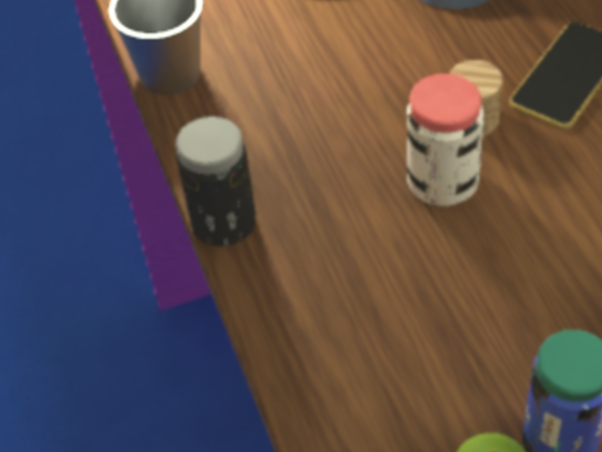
Next, the distance between the phone at 567,75 and the cup at 154,14.
=> 0.43 metres
Next, the distance between the spot at 158,384 and the jar at 217,182.
=> 1.07 metres
Next, the distance between the spot at 421,203 and the spot at 191,199.
=> 0.22 metres
Next, the distance between the spot at 76,156 and the spot at 441,49.
=> 1.27 metres
Next, the distance between the spot at 427,199 and the spot at 526,445.
=> 0.28 metres
How far off is the cup at 154,14 from whoever took this picture?
=> 1.29 metres
For the phone at 567,75 and the jar at 217,182, whose distance to the camera is larger?
=> the phone
How far away from the viewer does the spot at 76,156 sit?
=> 2.43 metres
